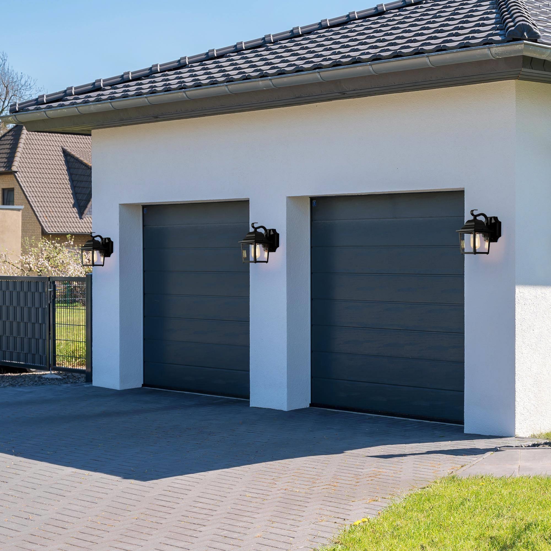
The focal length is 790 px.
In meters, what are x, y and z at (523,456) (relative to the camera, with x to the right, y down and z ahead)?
(2.11, 1.54, 6.69)

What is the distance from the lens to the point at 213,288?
10250mm

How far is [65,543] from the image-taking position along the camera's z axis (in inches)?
192

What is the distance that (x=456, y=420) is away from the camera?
325 inches

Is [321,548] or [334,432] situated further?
[334,432]

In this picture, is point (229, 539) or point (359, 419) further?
point (359, 419)

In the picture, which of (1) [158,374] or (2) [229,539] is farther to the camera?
(1) [158,374]

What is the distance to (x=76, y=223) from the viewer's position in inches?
1254

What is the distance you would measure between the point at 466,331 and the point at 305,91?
10.1ft

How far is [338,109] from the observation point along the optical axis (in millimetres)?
8711

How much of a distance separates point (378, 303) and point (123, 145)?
14.1ft

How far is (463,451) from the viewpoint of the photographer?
23.0ft

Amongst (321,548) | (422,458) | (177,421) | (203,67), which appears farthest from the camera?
(203,67)

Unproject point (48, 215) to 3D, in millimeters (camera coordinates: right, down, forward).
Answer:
(-9045, -2392, 31406)

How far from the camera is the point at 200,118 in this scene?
9914 mm

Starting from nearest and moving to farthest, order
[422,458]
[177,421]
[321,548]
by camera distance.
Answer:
1. [321,548]
2. [422,458]
3. [177,421]

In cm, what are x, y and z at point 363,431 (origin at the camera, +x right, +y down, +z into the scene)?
(89, 158, 800)

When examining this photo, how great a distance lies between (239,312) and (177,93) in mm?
2796

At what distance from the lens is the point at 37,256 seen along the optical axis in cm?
2441

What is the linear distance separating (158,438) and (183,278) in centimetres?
322

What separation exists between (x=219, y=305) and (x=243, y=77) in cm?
299

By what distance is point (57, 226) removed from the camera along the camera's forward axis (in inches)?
1228

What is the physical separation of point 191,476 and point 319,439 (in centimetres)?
172
